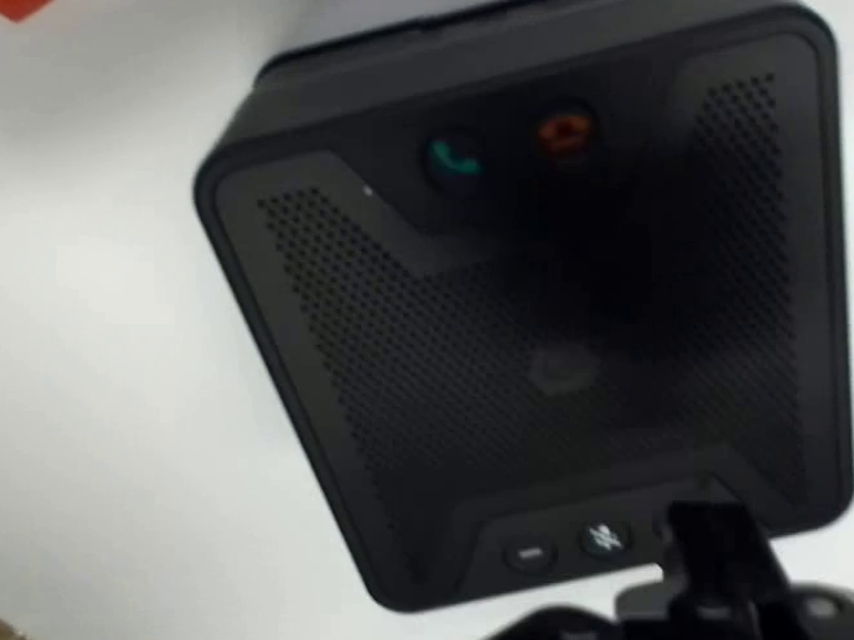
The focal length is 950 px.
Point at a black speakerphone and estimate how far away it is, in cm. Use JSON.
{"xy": [490, 341], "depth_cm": 18.6}
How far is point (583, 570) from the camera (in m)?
0.219
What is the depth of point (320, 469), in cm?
20.0
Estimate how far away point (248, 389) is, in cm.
27.3
